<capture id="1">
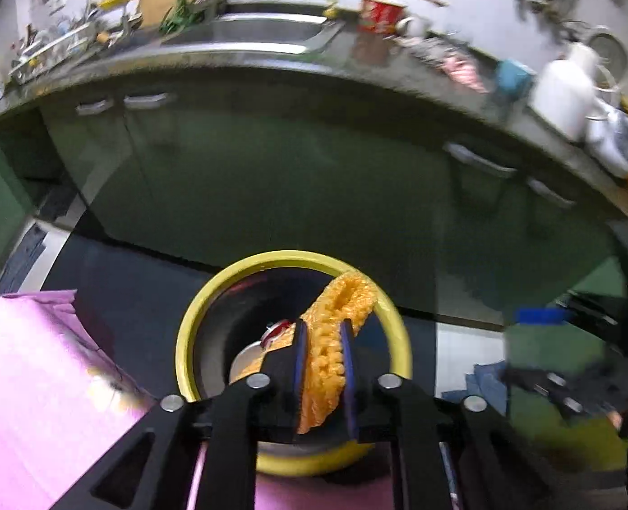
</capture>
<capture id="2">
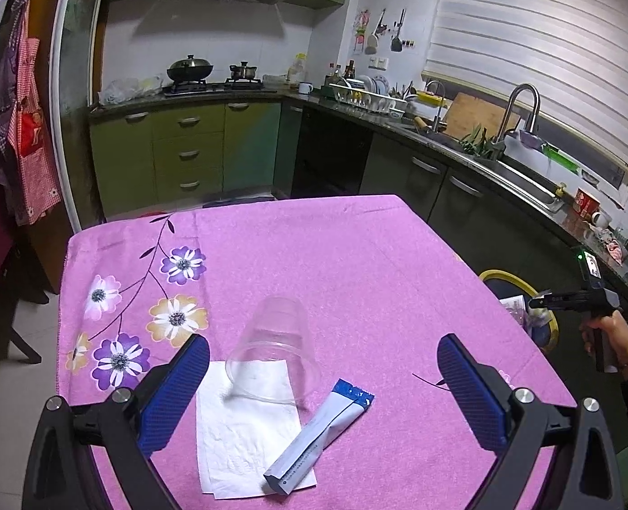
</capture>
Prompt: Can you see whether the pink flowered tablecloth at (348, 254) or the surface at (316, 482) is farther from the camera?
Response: The pink flowered tablecloth at (348, 254)

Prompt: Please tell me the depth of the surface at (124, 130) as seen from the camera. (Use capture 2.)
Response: ~48.3 inches

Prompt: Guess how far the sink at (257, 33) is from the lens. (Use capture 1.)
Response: ~19.0 inches

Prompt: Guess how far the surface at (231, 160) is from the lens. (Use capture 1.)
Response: ~20.7 inches

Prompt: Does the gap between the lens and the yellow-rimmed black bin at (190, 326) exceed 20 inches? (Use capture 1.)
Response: No

